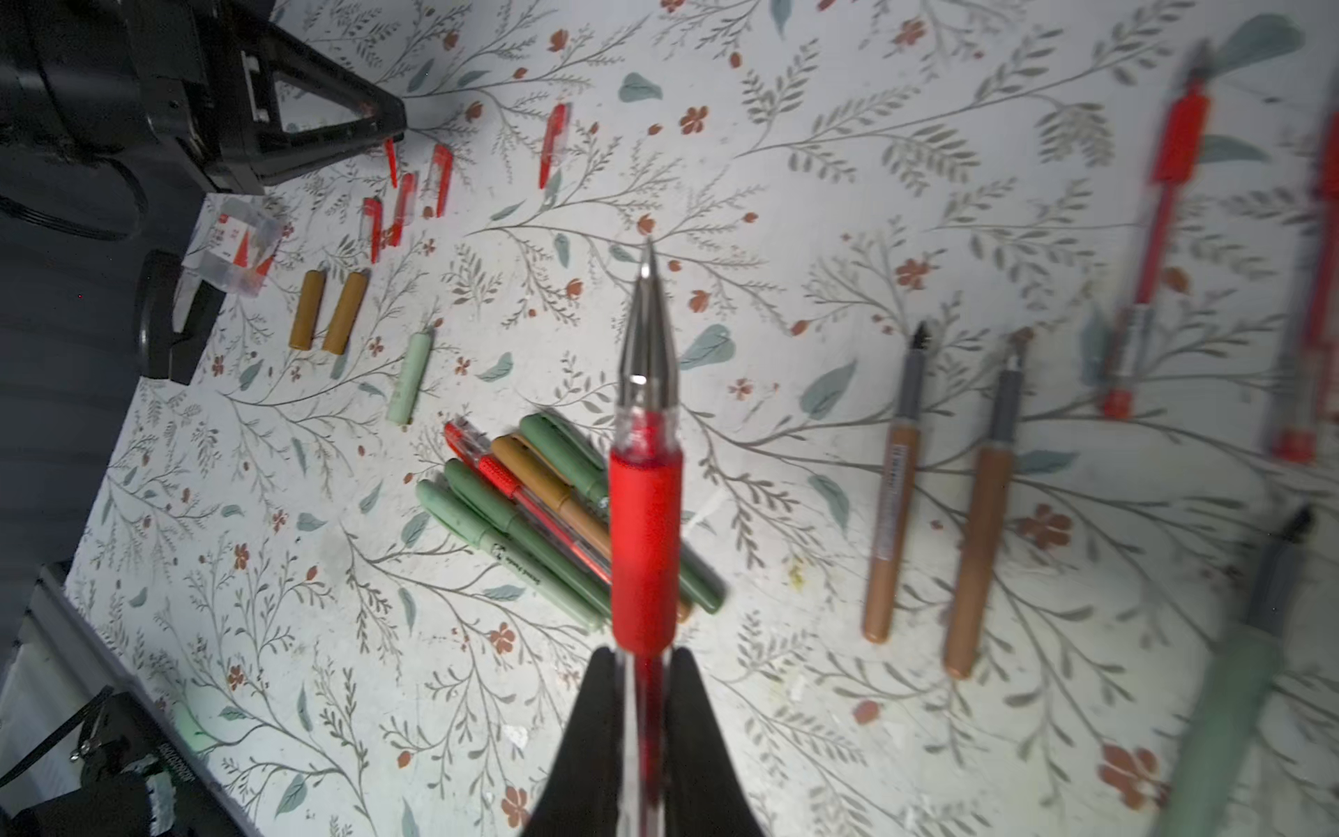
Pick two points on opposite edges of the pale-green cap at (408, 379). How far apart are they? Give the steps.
Real size ≈ 5.7 cm
Edge pixels: (395, 423), (422, 333)
Size in pixels = √((422 − 395)² + (423 − 333)²) = 94 px
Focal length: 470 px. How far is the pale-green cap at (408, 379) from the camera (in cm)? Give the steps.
Distance = focal length × real size / size in pixels = 470 × 5.7 / 94 = 28.5 cm
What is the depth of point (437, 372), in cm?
30.6
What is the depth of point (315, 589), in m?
0.316
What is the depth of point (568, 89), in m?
0.302
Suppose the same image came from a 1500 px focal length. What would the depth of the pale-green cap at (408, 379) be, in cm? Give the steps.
Distance = focal length × real size / size in pixels = 1500 × 5.7 / 94 = 91.0 cm
